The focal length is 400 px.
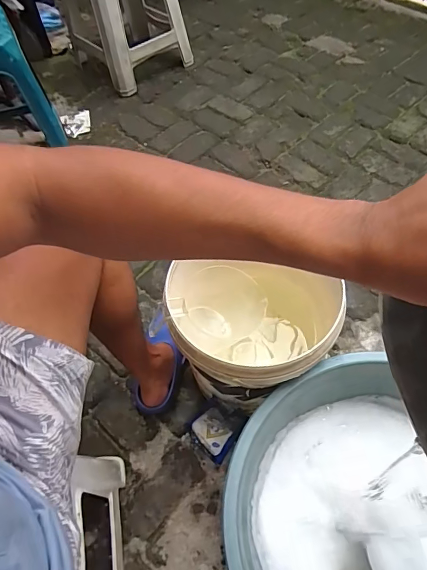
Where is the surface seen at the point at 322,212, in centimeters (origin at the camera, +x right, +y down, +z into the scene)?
(7.4, -4.9, 26.9)

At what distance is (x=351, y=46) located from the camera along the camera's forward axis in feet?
5.595

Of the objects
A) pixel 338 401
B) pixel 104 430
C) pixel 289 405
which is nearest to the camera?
pixel 289 405

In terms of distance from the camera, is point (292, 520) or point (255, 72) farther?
point (255, 72)

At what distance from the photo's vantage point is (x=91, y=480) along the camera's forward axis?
2.333ft

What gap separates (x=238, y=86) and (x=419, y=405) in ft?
4.745

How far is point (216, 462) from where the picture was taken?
0.870 meters

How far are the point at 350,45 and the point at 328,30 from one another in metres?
0.205

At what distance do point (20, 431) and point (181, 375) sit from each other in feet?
1.664

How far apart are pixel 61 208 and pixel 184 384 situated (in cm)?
71.6

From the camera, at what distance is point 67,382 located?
0.533 metres

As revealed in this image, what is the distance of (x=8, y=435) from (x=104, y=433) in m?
0.480

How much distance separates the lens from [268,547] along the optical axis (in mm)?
686

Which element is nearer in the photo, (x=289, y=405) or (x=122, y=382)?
(x=289, y=405)

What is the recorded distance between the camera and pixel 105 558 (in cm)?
79.6

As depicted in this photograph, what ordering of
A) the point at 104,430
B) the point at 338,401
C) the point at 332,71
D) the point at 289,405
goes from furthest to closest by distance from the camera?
the point at 332,71, the point at 104,430, the point at 338,401, the point at 289,405

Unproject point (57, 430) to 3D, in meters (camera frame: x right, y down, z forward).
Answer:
(-0.192, 0.181, 0.511)

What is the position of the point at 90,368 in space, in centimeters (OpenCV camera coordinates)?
(-17.3, 11.8, 57.9)

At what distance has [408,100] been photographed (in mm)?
1514

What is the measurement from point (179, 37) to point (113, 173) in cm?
156.6

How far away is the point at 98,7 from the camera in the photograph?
1392 mm

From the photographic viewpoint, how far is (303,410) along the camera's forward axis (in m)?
0.766
